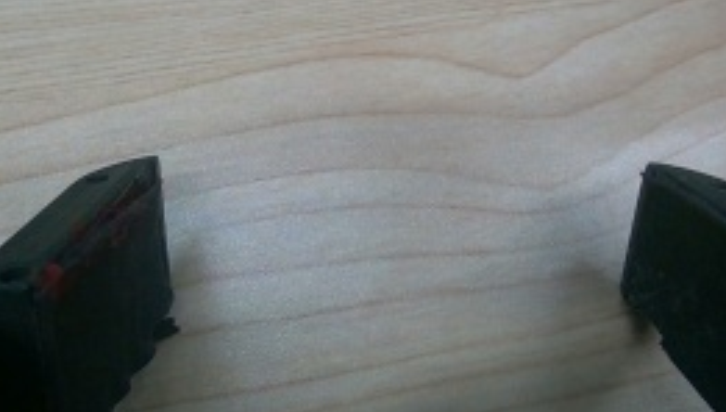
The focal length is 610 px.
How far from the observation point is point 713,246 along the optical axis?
8.5 cm

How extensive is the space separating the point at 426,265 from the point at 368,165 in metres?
0.03

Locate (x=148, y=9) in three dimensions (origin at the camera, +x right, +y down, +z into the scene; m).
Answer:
(-0.060, -0.055, 0.164)

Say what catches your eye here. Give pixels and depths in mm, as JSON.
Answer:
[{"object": "wooden table", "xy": [335, 23], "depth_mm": 167}]

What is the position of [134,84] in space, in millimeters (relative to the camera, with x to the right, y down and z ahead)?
(-60, -32, 154)

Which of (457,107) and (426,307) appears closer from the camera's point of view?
(426,307)

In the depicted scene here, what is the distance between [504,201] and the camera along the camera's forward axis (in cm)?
15.1

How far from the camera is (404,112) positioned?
0.16 meters

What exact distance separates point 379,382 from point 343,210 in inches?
1.60

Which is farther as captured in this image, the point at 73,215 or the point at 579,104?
the point at 579,104

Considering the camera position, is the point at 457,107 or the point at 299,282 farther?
the point at 457,107

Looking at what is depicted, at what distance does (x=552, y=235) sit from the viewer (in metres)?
0.15

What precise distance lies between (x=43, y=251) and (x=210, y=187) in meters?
0.08

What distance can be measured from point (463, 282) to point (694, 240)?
5.9cm

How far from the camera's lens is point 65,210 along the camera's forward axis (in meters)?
0.08

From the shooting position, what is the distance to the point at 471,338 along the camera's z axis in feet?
0.45

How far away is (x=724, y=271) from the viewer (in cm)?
8.4

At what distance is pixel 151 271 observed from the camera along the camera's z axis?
94 mm
